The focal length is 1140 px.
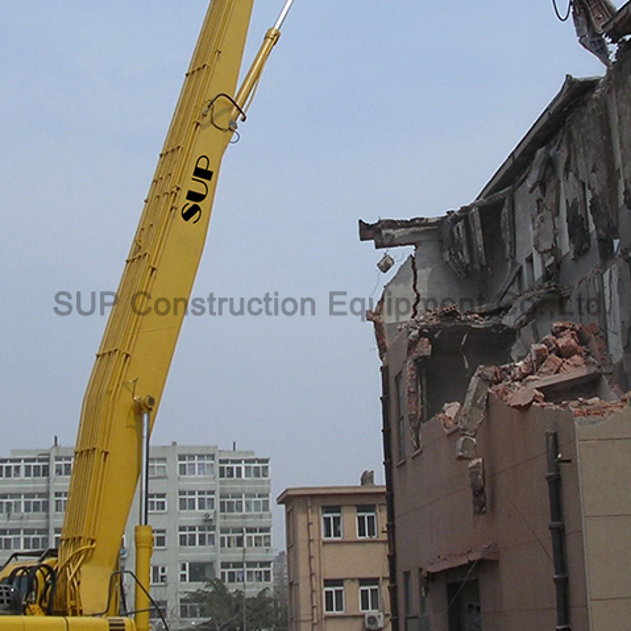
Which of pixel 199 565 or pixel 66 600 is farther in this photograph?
pixel 199 565

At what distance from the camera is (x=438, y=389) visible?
2712 centimetres

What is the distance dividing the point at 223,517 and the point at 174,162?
223 ft

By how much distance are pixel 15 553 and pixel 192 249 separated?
3846mm

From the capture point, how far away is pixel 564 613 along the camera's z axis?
17.3 metres

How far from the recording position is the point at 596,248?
23591 mm

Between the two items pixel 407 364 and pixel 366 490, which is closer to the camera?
pixel 407 364

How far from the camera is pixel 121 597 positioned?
1152cm

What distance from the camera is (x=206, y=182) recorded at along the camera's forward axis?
1297cm

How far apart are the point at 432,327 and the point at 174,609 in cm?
4998

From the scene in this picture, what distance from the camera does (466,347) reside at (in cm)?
2748

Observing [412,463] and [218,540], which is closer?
[412,463]

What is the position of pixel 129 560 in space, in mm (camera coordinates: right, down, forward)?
(-2013, 2656, 12388)

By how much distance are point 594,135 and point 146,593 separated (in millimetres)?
15666

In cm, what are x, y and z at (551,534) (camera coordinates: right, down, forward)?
(366, 340, 1767)

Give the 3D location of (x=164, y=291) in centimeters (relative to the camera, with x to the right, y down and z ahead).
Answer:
(-164, -26, 1236)

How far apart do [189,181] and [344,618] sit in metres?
38.4

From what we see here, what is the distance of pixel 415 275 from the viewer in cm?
3110

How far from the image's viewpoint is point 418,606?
85.0 ft

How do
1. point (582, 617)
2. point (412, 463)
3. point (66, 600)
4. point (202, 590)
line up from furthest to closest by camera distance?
point (202, 590) > point (412, 463) > point (582, 617) > point (66, 600)

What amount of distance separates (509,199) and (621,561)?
13.7 meters

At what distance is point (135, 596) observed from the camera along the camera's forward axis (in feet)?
37.2

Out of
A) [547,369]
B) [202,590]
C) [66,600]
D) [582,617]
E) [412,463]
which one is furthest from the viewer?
[202,590]
